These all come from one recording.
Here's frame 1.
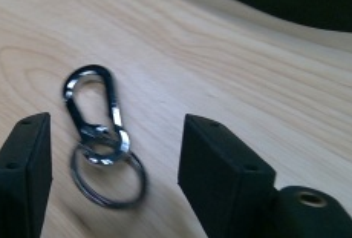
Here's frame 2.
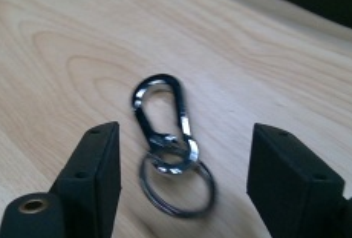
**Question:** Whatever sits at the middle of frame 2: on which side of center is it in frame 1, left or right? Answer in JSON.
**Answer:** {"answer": "left"}

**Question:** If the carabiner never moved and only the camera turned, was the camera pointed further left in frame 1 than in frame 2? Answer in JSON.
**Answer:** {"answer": "no"}

